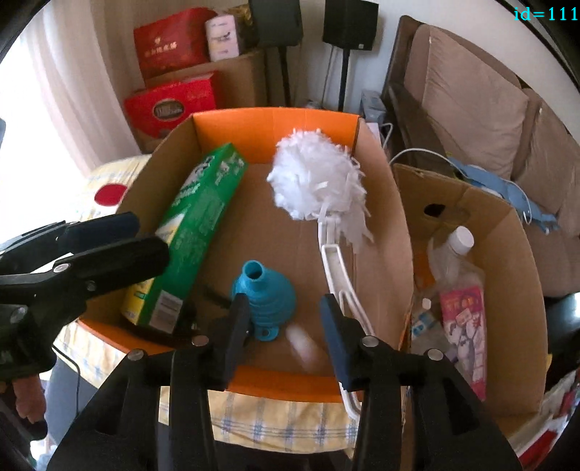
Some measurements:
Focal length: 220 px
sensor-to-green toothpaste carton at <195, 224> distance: 211 mm
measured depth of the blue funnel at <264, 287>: 173 mm
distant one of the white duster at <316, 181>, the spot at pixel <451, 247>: The spot at pixel <451, 247>
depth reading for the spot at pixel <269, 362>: 189 mm
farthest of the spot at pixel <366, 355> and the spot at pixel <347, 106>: The spot at pixel <347, 106>
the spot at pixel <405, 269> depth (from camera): 144 mm
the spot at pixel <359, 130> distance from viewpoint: 254 mm
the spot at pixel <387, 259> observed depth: 175 mm
